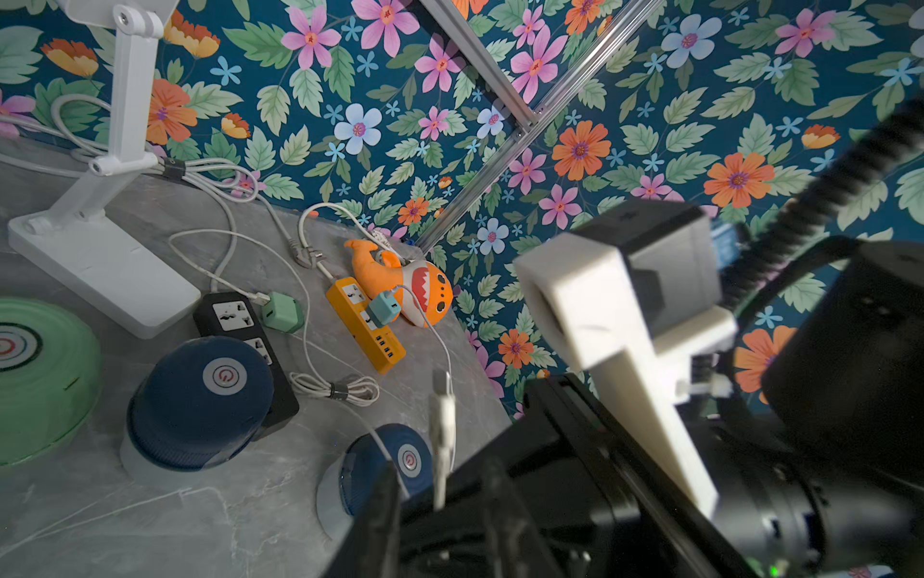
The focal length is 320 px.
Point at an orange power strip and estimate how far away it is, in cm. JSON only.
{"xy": [380, 344], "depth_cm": 50.8}
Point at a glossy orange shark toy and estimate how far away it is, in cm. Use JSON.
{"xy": [418, 275], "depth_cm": 60.6}
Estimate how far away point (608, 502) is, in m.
0.101
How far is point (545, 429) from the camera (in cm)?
12.6
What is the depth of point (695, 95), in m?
0.599
